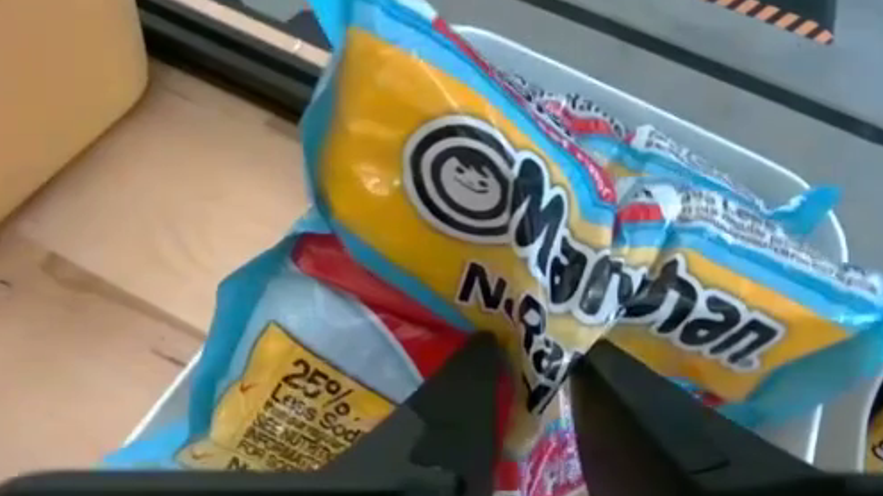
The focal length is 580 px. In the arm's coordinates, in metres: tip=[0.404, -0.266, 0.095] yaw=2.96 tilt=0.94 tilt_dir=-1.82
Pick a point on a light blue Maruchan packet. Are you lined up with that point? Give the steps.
Light blue Maruchan packet: pixel (582, 273)
Spot straight below the gripper: (537, 357)
Offset right in the image ≈ 0.003 m
Offset up in the image ≈ 0.004 m
Image right, in the arm's axes = (cos(yaw), sin(yaw)) = (cos(2.96), sin(2.96)) = (-0.984, 0.181)
Image up, in the arm's axes = (-sin(yaw), cos(yaw)) = (-0.181, -0.984)
Move = offset right × image right + offset up × image up = 0.003 × (-0.984, 0.181) + 0.004 × (-0.181, -0.984) = (-0.004, -0.003) m
Goal = tip + move = (0.404, -0.266) + (-0.004, -0.003) = (0.400, -0.269) m
Length of the move = √((-0.004)² + (-0.003)²) = 0.005 m
Lined up (within 0.02 m)? 0.005 < 0.02, so yes
